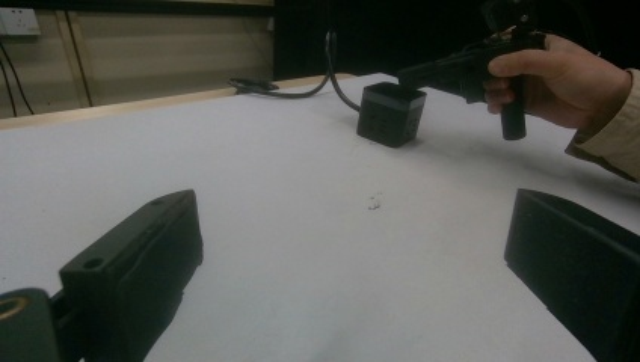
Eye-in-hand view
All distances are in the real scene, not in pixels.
distance from the spot at [55, 70] to the spot at [603, 196]? 1577 millimetres.
distance from the spot at [372, 127] to the spot at [168, 70]? 1402 millimetres.
distance from the spot at [406, 49] to the spot at [633, 156]? 757 millimetres.
